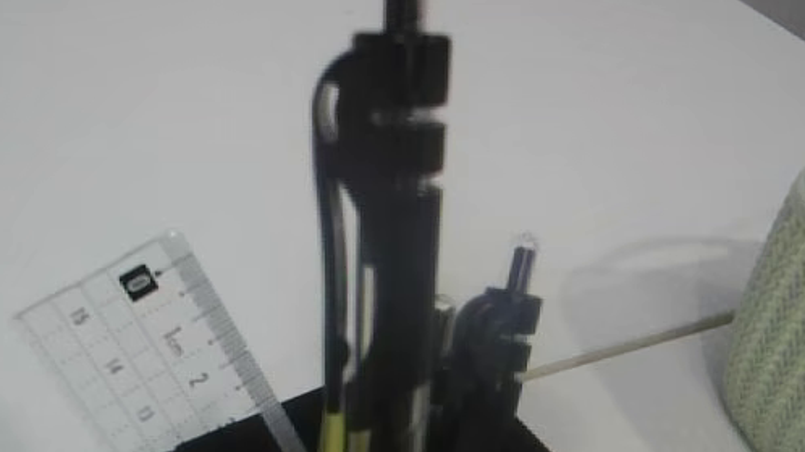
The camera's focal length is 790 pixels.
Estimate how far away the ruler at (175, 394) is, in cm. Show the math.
Physical size ≈ 2.8 cm
Opposite edges: (100, 438), (249, 353)
Size in pixels = √((249 - 100)² + (438 - 353)²) = 172 px
Depth = focal length × physical size / size in pixels = 790 × 2.8 / 172 = 12.9 cm
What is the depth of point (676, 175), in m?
0.441
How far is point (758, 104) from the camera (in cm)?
51.8
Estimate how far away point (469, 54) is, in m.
0.508
